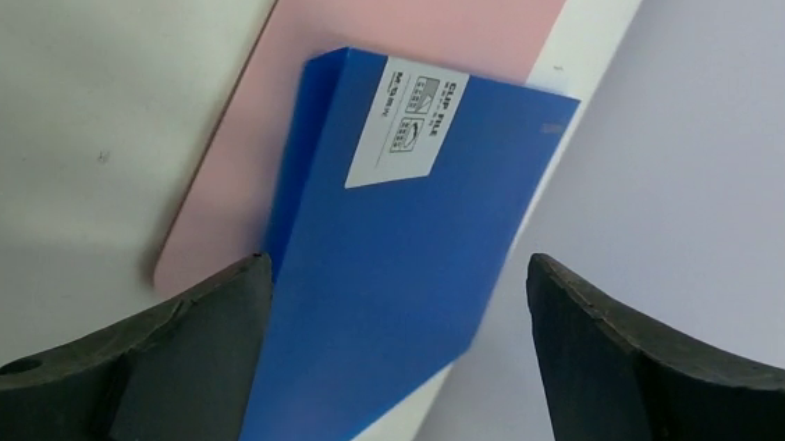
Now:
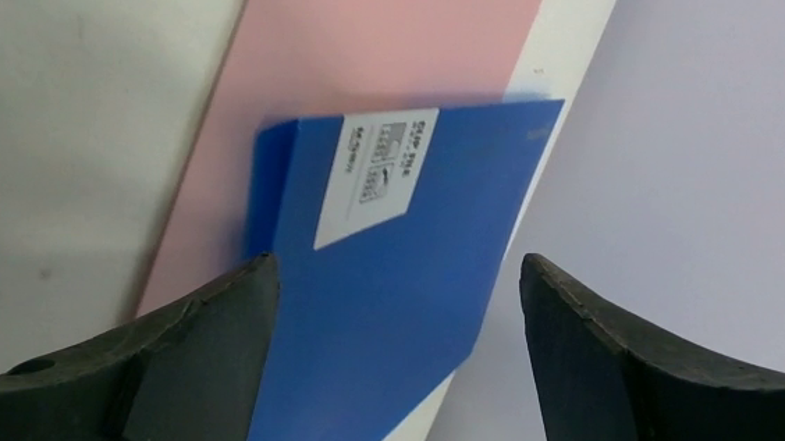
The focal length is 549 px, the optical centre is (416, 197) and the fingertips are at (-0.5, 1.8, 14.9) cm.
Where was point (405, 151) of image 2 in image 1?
[435, 110]
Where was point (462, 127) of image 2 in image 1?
[488, 100]
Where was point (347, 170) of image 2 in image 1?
[383, 113]
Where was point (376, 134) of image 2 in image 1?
[413, 84]
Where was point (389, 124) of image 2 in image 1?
[425, 77]
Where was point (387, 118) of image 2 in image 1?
[424, 71]
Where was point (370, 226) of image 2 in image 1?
[396, 180]
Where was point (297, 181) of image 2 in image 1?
[339, 111]
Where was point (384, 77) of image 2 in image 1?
[422, 35]
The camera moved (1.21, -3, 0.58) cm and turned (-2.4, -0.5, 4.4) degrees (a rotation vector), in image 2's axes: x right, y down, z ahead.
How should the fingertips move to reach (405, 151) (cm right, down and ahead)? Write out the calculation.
Same point in image 1: (435, 110)
Lens distortion: small
With the camera's turn undone = (435, 110) rotated by (2.4, 0.5, -4.4) degrees = (432, 85)
Parallax in y = 85 − 151 = -66 px
Pixels from centre = 85 − 197 = -112 px
Depth = (focal length × move down − pixels from centre × move ahead) ÷ parallax = (549 × (-3) − (-112) × 0.58) ÷ (-66) = (-1647 − (-64.96)) ÷ (-66) = -1582.04 ÷ (-66) = 24.0 cm
Right of the camera = (x − centre x) × depth ÷ focal length = (405 − 416) × 24.0 ÷ 549 = -0.5 cm
Down from the camera = (y − centre y) × depth ÷ focal length = (151 − 197) × 24.0 ÷ 549 = -2.0 cm
Offset = (right, down, depth) − fingertips = (-0.5, -2.0, 24.0) − (-0.5, 1.8, 14.9) = (0.0, -3.8, 9.1) cm
If I closed now, would that point be between the fingertips? no
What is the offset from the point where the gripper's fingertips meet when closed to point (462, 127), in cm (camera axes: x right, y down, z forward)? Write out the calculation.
Same point in image 1: (488, 100)
Lens distortion: small
With the camera's turn undone = (488, 100) rotated by (2.4, 0.5, -4.4) degrees = (485, 70)
Parallax in y = 70 − 127 = -57 px
Pixels from centre = 70 − 197 = -127 px
Depth = (focal length × move down − pixels from centre × move ahead) ÷ parallax = (549 × (-3) − (-127) × 0.58) ÷ (-57) = (-1647 − (-73.66)) ÷ (-57) = -1573.34 ÷ (-57) = 27.6 cm
Right of the camera = (x − centre x) × depth ÷ focal length = (462 − 416) × 27.6 ÷ 549 = 2.3 cm
Down from the camera = (y − centre y) × depth ÷ focal length = (127 − 197) × 27.6 ÷ 549 = -3.5 cm
Offset = (right, down, depth) − fingertips = (2.3, -3.5, 27.6) − (-0.5, 1.8, 14.9) = (2.8, -5.3, 12.7) cm
If I closed now, would that point be between the fingertips? no
